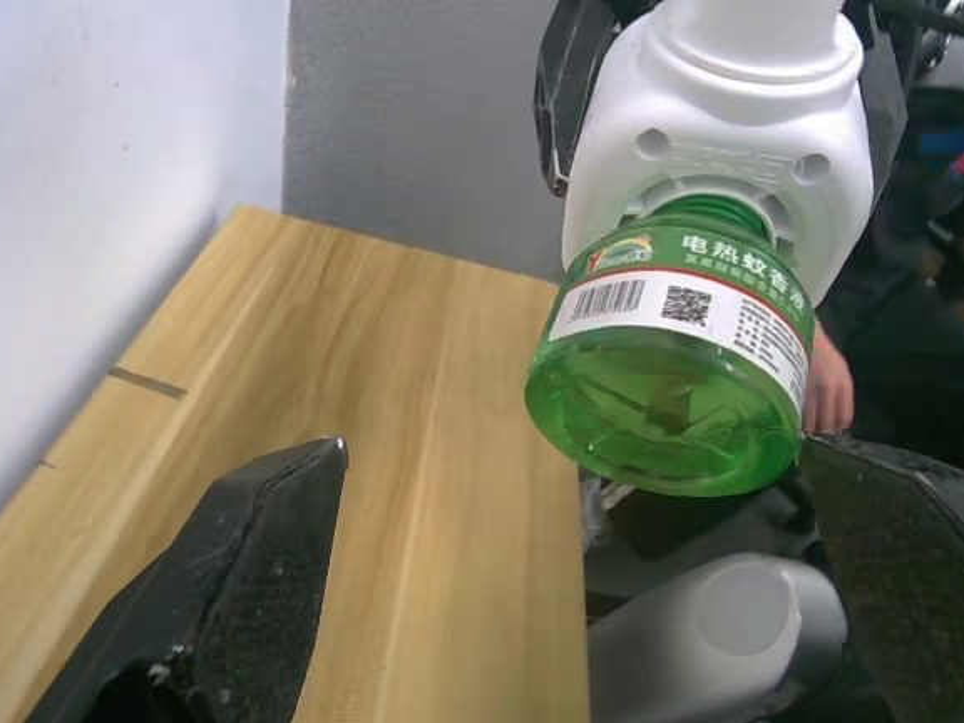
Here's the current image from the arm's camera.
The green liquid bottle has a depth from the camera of 4 inches.
